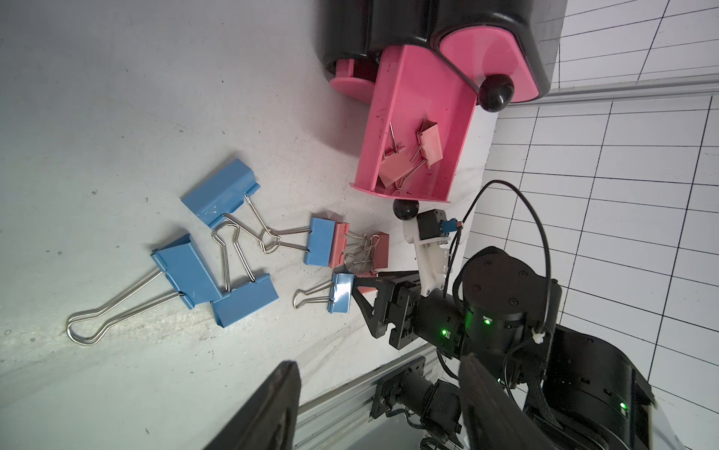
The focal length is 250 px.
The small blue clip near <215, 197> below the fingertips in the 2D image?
no
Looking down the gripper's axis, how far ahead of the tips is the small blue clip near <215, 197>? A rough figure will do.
5 in
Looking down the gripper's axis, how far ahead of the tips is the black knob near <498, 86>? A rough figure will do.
7 in
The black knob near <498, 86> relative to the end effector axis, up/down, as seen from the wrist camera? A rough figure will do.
4 in up
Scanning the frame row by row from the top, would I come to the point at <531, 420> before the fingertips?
no
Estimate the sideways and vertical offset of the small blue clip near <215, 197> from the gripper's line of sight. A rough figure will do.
5 in left and 1 in up
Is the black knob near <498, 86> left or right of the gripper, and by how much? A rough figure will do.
4 in right
